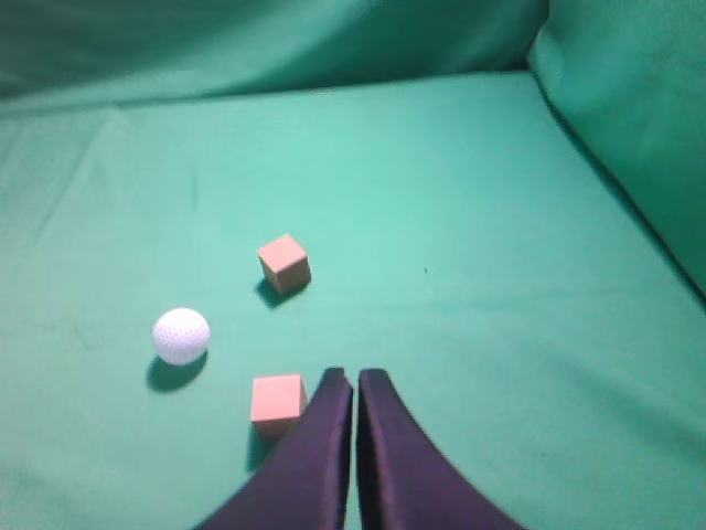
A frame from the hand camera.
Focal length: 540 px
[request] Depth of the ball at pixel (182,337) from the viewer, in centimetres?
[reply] 37.7 cm
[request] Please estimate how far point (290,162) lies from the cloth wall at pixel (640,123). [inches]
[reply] 12.9 in
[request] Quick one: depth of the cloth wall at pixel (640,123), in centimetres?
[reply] 43.0 cm
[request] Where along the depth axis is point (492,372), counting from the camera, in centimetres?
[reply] 37.1 cm
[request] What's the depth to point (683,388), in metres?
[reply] 0.348 m
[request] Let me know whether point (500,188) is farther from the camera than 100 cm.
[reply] No
